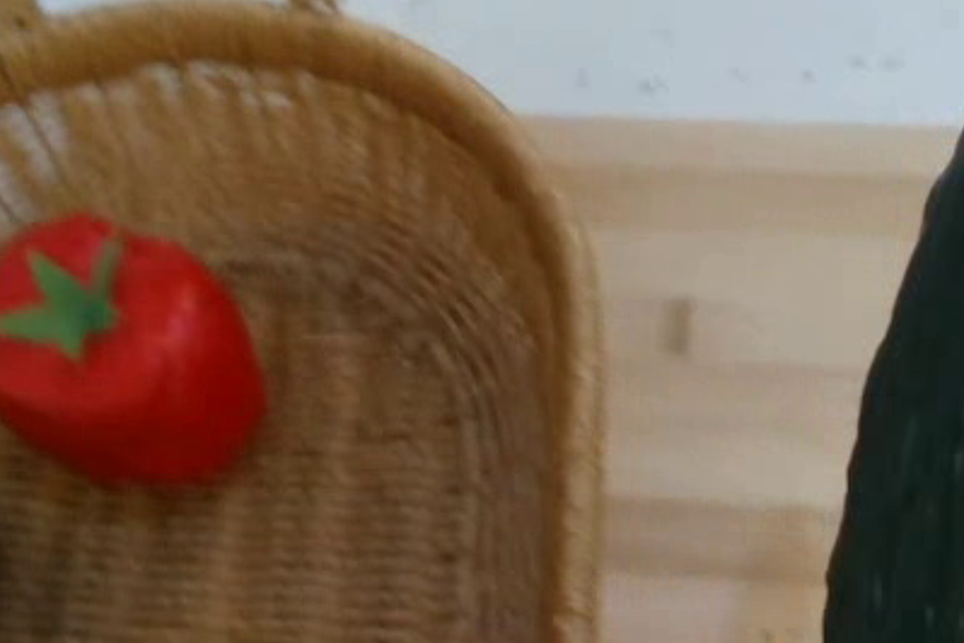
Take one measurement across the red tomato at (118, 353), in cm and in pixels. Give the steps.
Actual size ~ 6.6 cm
Opposite edges: (60, 458), (178, 247)
Apparent size = sqrt((178 - 60)**2 + (458 - 247)**2) = 242 px
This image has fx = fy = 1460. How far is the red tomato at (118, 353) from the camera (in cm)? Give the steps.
Depth = focal length * actual size / apparent size = 1460 * 6.6 / 242 = 39.8 cm
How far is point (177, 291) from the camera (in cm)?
39.9
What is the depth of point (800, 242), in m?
0.47
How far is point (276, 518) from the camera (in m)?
0.44
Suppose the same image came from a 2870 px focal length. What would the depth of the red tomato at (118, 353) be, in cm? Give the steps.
Depth = focal length * actual size / apparent size = 2870 * 6.6 / 242 = 78.3 cm
